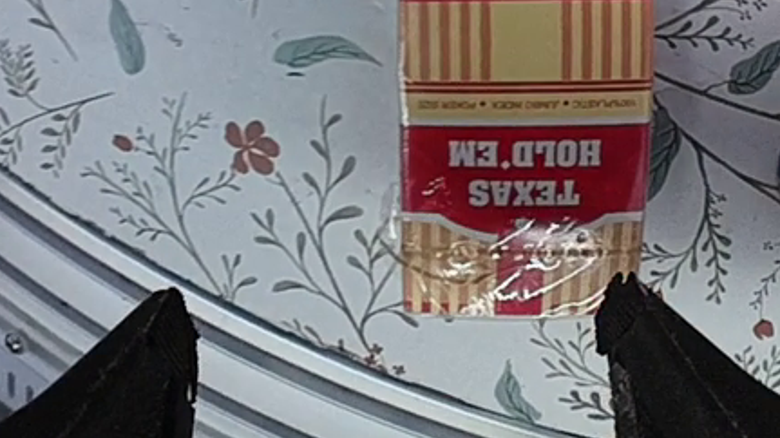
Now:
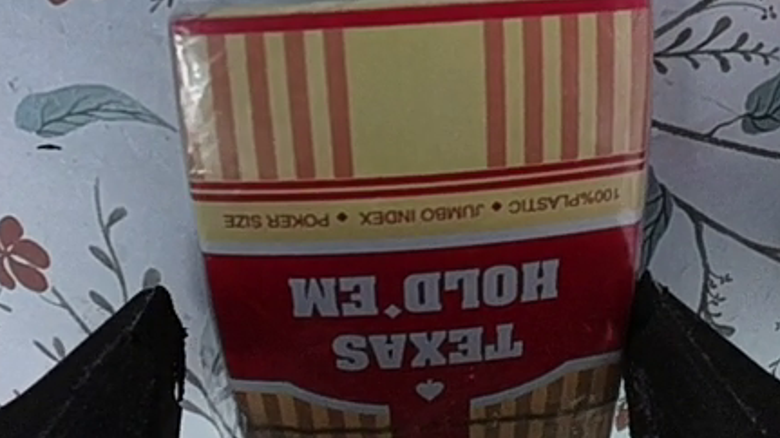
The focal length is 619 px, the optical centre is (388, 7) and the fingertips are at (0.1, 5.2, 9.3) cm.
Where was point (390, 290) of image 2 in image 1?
[505, 151]
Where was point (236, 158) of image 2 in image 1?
[428, 68]
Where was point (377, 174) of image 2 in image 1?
[502, 79]
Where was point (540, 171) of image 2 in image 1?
[590, 84]
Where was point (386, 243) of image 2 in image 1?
[505, 121]
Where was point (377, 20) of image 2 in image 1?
out of view
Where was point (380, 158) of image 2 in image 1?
[505, 71]
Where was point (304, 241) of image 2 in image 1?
[460, 118]
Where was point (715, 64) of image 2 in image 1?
[708, 45]
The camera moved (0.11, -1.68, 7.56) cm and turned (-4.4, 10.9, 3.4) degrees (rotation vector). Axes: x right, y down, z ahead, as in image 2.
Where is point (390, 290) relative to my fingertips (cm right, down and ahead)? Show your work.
In image 1: (505, 151)
Lens distortion: large, but it has little effect on this depth
Without the rotation = (505, 151) rotated by (4.4, -10.9, -3.4) degrees = (392, 96)
Disparity in y = 96 − 290 = -194 px
Pixels from centre = 96 − 7 = 89 px
Depth = (focal length × move down − pixels from centre × move ahead) ÷ disparity = (619 × (-1.68) − 89 × 7.56) ÷ (-194) = (-1039.92 − 672.84) ÷ (-194) = -1712.76 ÷ (-194) = 8.8 cm
Right of the camera ≈ 0.0 cm
Down from the camera ≈ 4.3 cm
From the fingertips = (right, down, depth) − fingertips = (0.0, 4.3, 8.8) − (0.1, 5.2, 9.3) = (-0.1, -0.9, -0.5) cm
Would the fingertips close on that exact spot? maybe
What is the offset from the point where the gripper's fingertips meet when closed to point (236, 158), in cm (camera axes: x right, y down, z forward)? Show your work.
In image 1: (428, 68)
Lens distortion: small
Without the rotation = (428, 68) rotated by (4.4, -10.9, -3.4) degrees = (312, 21)
Disparity in y = 21 − 158 = -137 px
Pixels from centre = 21 − 7 = 14 px
Depth = (focal length × move down − pixels from centre × move ahead) ÷ disparity = (619 × (-1.68) − 14 × 7.56) ÷ (-137) = (-1039.92 − 105.84) ÷ (-137) = -1145.76 ÷ (-137) = 8.4 cm
Right of the camera = (x − centre x) × depth ÷ focal length = (236 − 388) × 8.4 ÷ 619 = -2.1 cm
Down from the camera = (y − centre y) × depth ÷ focal length = (158 − 7) × 8.4 ÷ 619 = 2.0 cm
From the fingertips = (right, down, depth) − fingertips = (-2.1, 2.0, 8.4) − (0.1, 5.2, 9.3) = (-2.2, -3.2, -0.9) cm
Would the fingertips close on that exact spot? no
